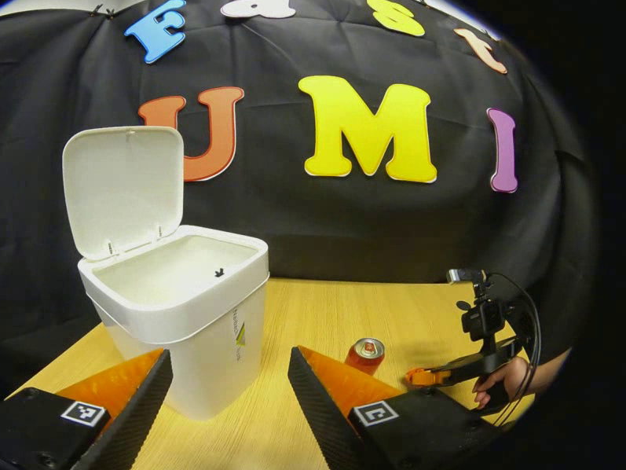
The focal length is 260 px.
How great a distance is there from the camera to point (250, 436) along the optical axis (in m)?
0.242

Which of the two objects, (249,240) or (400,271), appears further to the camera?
(400,271)

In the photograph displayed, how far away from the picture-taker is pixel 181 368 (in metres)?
0.187

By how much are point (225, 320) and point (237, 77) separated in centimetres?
63.2

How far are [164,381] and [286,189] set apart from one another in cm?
54.9

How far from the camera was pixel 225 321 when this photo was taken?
8.99 inches

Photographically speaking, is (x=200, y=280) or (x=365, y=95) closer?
(x=200, y=280)

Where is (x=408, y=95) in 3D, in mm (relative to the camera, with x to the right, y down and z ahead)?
(279, -398, 526)

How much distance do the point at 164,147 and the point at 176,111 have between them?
1.163 feet

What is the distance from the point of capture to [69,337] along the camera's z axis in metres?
0.474

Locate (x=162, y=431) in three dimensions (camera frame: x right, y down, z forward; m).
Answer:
(-0.186, 0.330, 0.207)

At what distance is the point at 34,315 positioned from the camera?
1.218 feet

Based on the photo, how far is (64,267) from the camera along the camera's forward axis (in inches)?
19.37

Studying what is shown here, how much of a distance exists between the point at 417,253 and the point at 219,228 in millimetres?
554

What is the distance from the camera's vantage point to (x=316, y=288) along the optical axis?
0.709 metres

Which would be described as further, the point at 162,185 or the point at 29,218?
the point at 29,218

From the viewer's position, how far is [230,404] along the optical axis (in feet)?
0.973

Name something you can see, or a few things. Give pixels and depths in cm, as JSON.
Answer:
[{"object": "white bin", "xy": [195, 310], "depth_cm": 18.4}, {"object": "can", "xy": [364, 355], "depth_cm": 33.5}]
